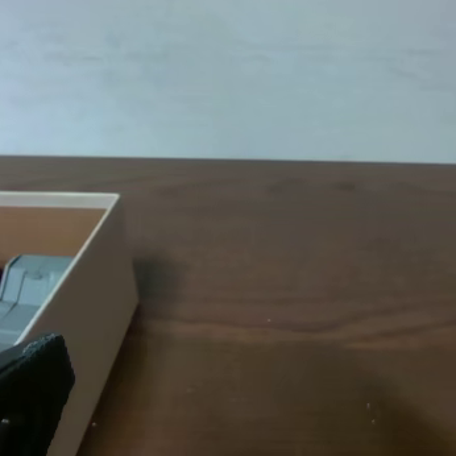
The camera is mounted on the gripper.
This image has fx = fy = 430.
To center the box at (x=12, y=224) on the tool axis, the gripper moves 19.0 cm left and 6.4 cm down.
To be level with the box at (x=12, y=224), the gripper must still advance 21.0 cm.
